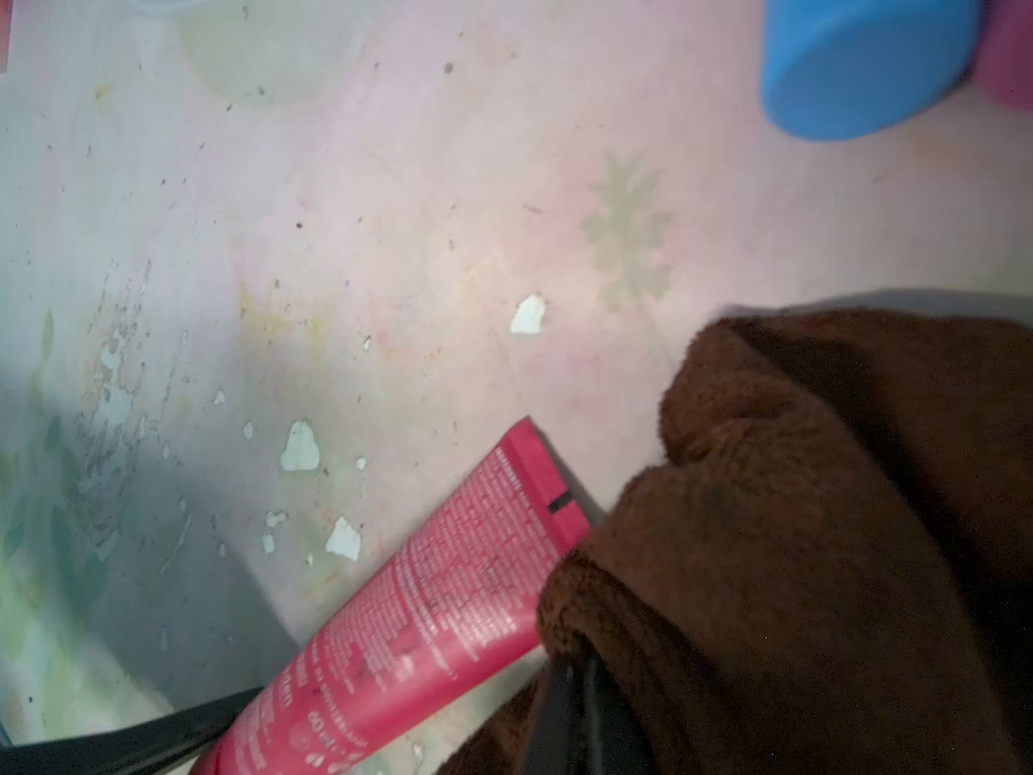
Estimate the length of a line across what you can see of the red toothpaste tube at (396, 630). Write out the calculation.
Actual span ~ 3.9 cm
Edge pixels: (357, 593), (462, 693)
Apparent span = sqrt((462 - 357)**2 + (693 - 593)**2) = 145 px
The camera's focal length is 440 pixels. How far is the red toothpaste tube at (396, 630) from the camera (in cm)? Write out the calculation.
Distance from the camera = focal length * actual span / apparent span = 440 * 3.9 / 145 = 11.8 cm
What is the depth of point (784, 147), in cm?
8.9
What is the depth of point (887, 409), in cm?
7.5
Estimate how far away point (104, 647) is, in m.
0.222
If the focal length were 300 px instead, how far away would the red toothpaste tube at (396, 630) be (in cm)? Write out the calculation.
Distance from the camera = focal length * actual span / apparent span = 300 * 3.9 / 145 = 8.1 cm
